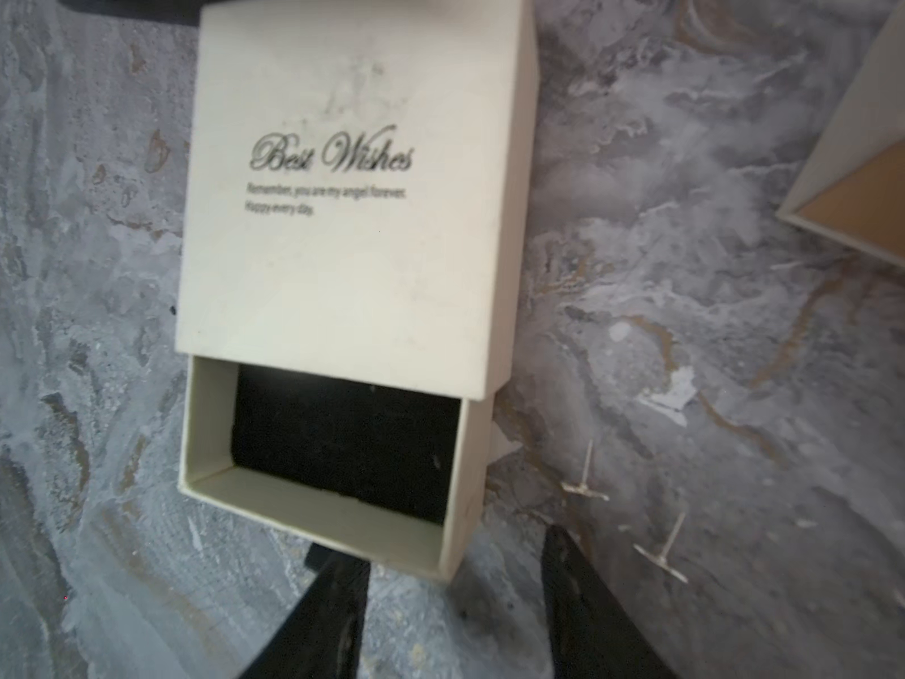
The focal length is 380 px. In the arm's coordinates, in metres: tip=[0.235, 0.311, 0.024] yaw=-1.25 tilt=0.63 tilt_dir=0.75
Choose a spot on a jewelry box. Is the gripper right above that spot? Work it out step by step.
Jewelry box: pixel (349, 224)
Spot straight below the gripper: (472, 536)
Error right in the picture: about -0.021 m
Error up in the picture: about 0.073 m
Picture right, in the arm's axes = (cos(yaw), sin(yaw)) = (cos(-1.25), sin(-1.25)) = (0.315, -0.949)
Picture up, in the arm's axes = (-sin(yaw), cos(yaw)) = (0.949, 0.315)
Move = error right * picture right + error up * picture up = -0.021 * (0.315, -0.949) + 0.073 * (0.949, 0.315) = (0.063, 0.043) m
New position = tip + move = (0.235, 0.311) + (0.063, 0.043) = (0.298, 0.354) m
Distance to move = sqrt(0.063^2 + 0.043^2) = 0.076 m
Lined up (within 0.02 m)? 0.076 >= 0.02, so no
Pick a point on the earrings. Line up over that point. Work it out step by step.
Earrings: pixel (585, 490)
Spot straight below the gripper: (472, 536)
Error right in the picture: about 0.030 m
Error up in the picture: about 0.014 m
Picture right, in the arm's axes = (cos(yaw), sin(yaw)) = (cos(-1.25), sin(-1.25)) = (0.315, -0.949)
Picture up, in the arm's axes = (-sin(yaw), cos(yaw)) = (0.949, 0.315)
Move = error right * picture right + error up * picture up = 0.030 * (0.315, -0.949) + 0.014 * (0.949, 0.315) = (0.023, -0.024) m
New position = tip + move = (0.235, 0.311) + (0.023, -0.024) = (0.258, 0.287) m
Distance to move = sqrt(0.023^2 + (-0.024)^2) = 0.033 m
Lined up before the move (within 0.02 m)? 0.033 >= 0.02, so no
